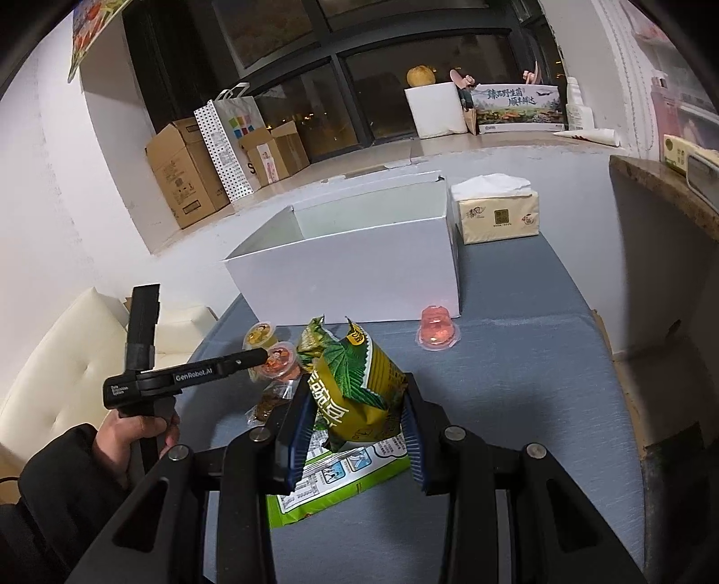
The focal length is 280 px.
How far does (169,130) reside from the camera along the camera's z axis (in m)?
0.631

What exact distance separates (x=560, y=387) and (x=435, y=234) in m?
0.178

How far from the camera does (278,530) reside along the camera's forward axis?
164 millimetres

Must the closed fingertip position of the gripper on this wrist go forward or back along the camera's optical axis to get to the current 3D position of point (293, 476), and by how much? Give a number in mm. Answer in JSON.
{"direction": "back", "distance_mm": 61}

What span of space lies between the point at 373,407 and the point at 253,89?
1.240m

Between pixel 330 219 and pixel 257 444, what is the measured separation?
44.9 cm

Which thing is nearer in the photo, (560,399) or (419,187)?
(560,399)

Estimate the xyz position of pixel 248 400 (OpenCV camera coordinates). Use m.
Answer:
(-0.122, 0.103, 0.290)

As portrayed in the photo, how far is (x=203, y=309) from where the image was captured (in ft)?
2.807

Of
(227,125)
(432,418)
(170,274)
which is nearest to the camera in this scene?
(432,418)

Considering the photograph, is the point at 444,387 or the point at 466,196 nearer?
the point at 444,387

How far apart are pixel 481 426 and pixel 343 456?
11.2 cm

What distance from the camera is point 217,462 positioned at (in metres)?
0.069

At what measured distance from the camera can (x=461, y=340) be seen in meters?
0.266

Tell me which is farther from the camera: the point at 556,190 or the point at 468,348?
the point at 556,190

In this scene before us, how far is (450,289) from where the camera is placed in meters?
0.270

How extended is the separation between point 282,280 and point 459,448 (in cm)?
29.0

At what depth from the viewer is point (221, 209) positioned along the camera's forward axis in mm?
840

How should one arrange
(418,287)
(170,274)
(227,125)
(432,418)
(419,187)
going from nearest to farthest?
(432,418), (418,287), (419,187), (227,125), (170,274)

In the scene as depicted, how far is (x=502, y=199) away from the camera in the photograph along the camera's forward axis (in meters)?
0.341

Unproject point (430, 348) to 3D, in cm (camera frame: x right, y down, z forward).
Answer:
(7.7, 3.9, 27.1)

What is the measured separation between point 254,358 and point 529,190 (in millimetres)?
431

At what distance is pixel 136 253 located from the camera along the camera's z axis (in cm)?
79.7

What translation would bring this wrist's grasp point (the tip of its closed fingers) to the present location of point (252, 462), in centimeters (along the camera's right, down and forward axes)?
(-2.9, 0.6, -6.4)

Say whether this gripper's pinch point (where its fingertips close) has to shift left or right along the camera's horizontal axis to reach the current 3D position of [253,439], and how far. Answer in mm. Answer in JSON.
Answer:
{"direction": "left", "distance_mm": 32}

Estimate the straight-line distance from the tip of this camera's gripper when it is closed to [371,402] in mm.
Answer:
36

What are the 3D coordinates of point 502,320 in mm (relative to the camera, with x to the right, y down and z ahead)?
(158, 11, 266)
